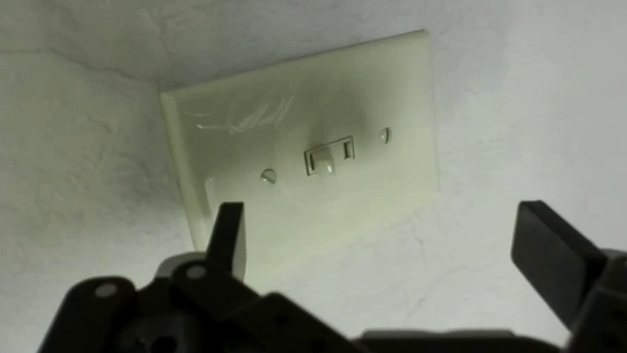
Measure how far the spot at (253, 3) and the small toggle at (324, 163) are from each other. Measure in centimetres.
6.9 centimetres
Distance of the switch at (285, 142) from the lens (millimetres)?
195 millimetres
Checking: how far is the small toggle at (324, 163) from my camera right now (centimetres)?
20.8 centimetres
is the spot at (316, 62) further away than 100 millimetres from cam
yes
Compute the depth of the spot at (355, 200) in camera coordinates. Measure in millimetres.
223 millimetres
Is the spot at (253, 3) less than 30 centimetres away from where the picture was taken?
yes
